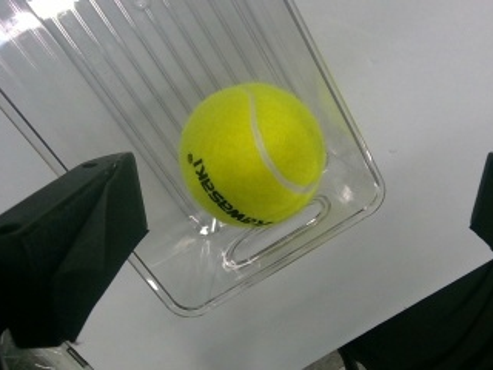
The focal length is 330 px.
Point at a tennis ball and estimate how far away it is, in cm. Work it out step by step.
Position in the image: (251, 150)
Opposite edges: (179, 154), (324, 154)
Span in the image = 324 - 179 = 145 px
Real span: about 6.0 cm
Depth = focal length * real span / span in the image = 330 * 6.0 / 145 = 13.7 cm
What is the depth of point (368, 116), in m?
0.199
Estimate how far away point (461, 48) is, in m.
0.198
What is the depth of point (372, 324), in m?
0.241
